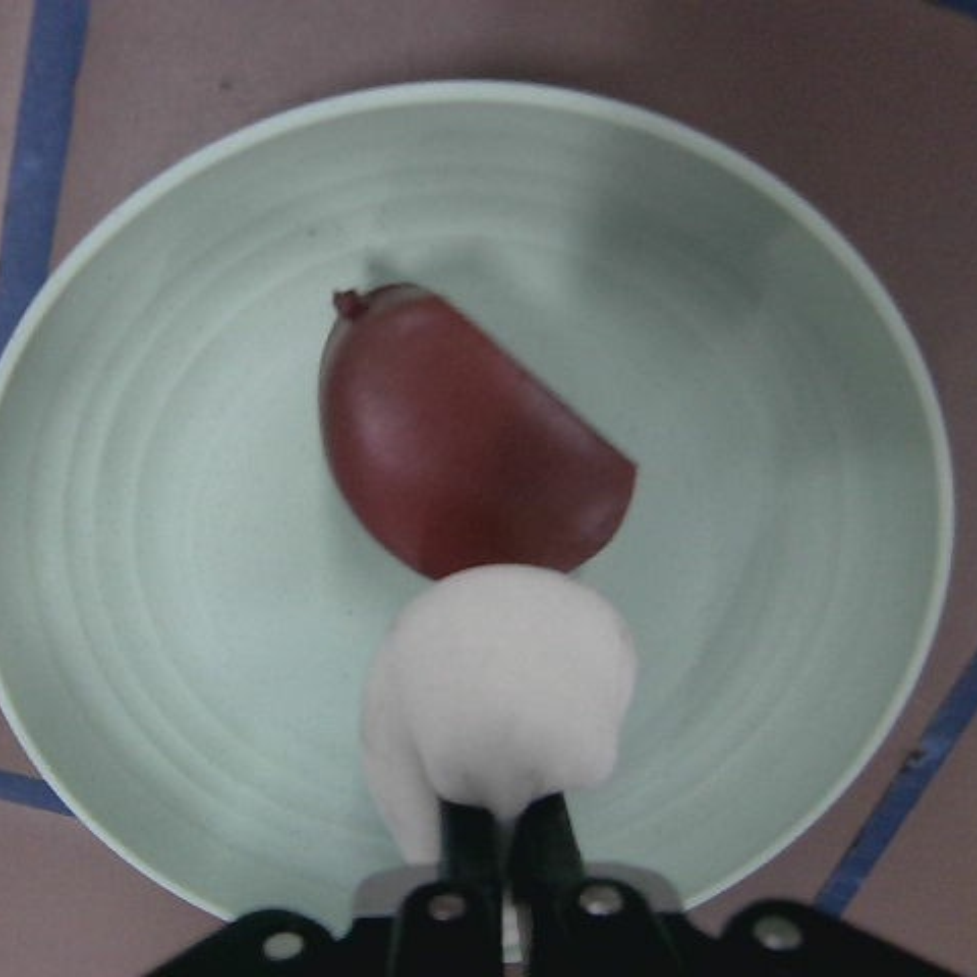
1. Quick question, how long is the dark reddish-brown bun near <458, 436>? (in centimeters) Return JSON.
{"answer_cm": 6.2}
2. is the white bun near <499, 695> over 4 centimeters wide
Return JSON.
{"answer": true}
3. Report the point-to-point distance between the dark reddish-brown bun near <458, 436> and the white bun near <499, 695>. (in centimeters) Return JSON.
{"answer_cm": 4.4}
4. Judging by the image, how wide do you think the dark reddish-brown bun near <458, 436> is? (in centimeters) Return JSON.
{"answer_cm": 4.1}
